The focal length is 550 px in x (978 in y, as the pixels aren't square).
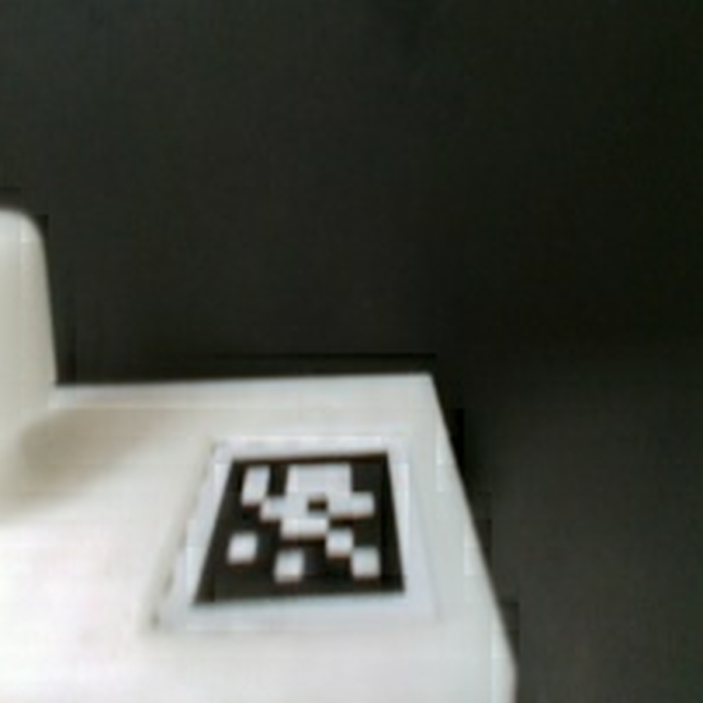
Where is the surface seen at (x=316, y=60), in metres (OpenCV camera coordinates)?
(-0.005, -0.025, 0.084)

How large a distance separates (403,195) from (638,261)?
3.8 cm

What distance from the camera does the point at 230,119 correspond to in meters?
0.085

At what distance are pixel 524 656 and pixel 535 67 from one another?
57 millimetres

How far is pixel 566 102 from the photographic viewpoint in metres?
0.084

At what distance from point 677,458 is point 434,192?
0.049 m

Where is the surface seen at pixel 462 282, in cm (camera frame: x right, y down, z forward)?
(1.8, -0.6, 8.8)

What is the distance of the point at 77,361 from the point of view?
0.092m

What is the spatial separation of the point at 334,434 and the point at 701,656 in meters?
0.074

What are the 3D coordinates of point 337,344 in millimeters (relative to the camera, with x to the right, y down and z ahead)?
(-2, -1, 90)

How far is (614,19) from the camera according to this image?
0.082 meters

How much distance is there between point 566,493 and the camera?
94 millimetres

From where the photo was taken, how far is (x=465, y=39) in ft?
0.271

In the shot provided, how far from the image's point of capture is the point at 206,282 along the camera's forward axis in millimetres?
89

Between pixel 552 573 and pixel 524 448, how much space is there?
1.4cm

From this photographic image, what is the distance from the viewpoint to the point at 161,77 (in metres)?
0.084

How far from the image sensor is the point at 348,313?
90 mm
